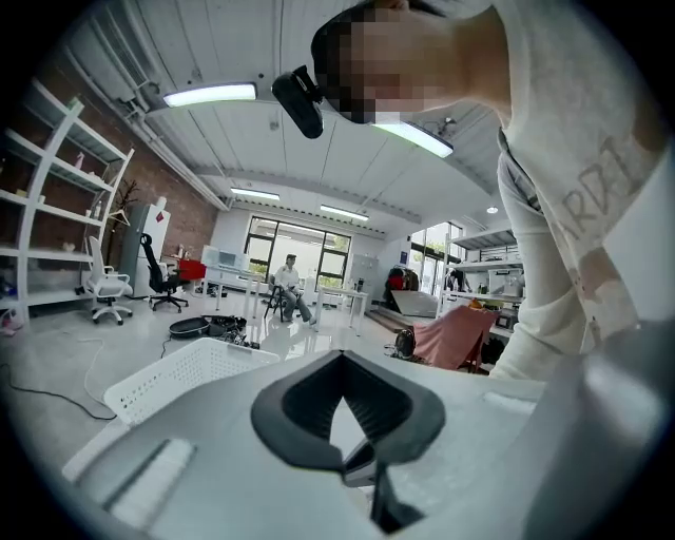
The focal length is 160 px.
From the camera's point of view, is pixel column 390, row 186 more than 4.2 m away? Answer yes or no. No.
Order pixel column 370, row 265 and pixel column 254, row 361 by distance to the camera: which is closest? Pixel column 254, row 361.
Let me check the distance from pixel column 390, row 186 to pixel column 325, row 290. 2.38 m.
Estimate the true distance between pixel column 340, row 201 and pixel column 429, row 181. 2.20 m.
What distance is pixel column 341, row 207 from the camera at? 4.21 m.
Pixel column 325, row 290 is it farther from camera than pixel column 340, row 201? Answer yes or no. No.
depth of pixel column 429, row 181 2.40 m.
How far from pixel column 254, row 361 is pixel column 370, row 265? 4.93 m.
